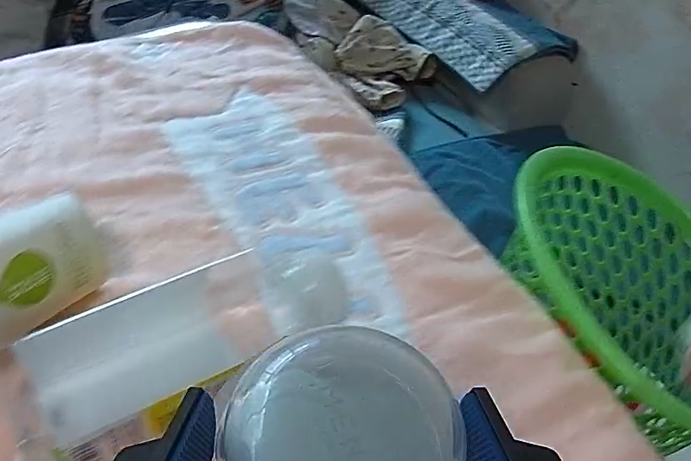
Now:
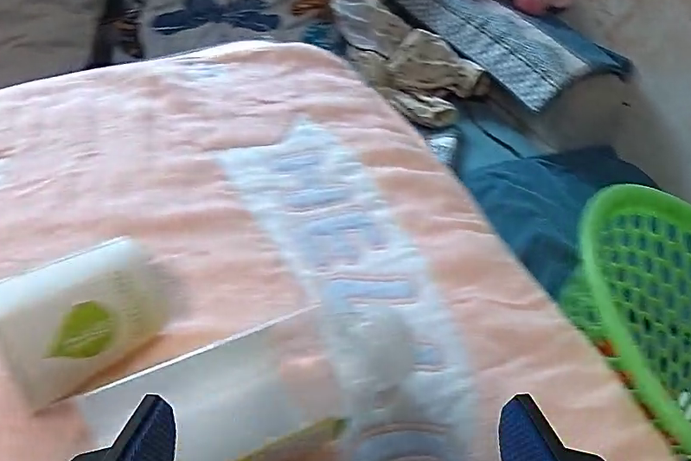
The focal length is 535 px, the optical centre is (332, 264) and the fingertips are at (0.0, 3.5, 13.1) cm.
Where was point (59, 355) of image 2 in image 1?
[0, 303]
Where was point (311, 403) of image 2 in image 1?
[245, 347]
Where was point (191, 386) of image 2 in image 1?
[129, 334]
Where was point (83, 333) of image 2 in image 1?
[24, 280]
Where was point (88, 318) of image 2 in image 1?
[29, 265]
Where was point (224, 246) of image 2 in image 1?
[164, 207]
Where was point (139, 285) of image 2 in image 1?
[80, 237]
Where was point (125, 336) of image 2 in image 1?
[64, 285]
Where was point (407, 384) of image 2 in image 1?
[341, 330]
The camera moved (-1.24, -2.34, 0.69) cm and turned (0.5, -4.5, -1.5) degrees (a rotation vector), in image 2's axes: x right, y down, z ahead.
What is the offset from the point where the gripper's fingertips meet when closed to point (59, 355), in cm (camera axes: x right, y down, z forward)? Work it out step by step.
Same point in image 1: (0, 303)
Lens distortion: too large to triangulate
Depth by eye ≈ 19.7 cm
Right of the camera ≈ -11.2 cm
Down from the camera ≈ 3.8 cm
Offset = (right, down, depth) - fingertips = (-11.2, 3.8, 19.7) - (0.0, 3.5, 13.1) = (-11.2, 0.3, 6.6) cm
Would closing now pinch that exact spot? no
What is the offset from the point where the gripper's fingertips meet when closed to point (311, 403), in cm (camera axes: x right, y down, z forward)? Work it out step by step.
Same point in image 1: (245, 347)
Lens distortion: small
With the camera's turn undone = (245, 347) rotated by (-0.5, 4.5, 1.5) degrees = (285, 349)
Disparity in y = 349 - 403 = -54 px
Pixels from centre = 349 - 264 = 85 px
Depth = (focal length × move down - pixels from centre × move ahead) / disparity = (535 × (-2.34) - 85 × 0.69) / (-54) = (-1251.9 - 58.65) / (-54) = -1310.55 / (-54) = 24.3 cm
Right of the camera ≈ -1.0 cm
Down from the camera ≈ 6.5 cm
Offset = (right, down, depth) - fingertips = (-1.0, 6.5, 24.3) - (0.0, 3.5, 13.1) = (-1.0, 3.0, 11.2) cm
Would closing now pinch that exact spot? no
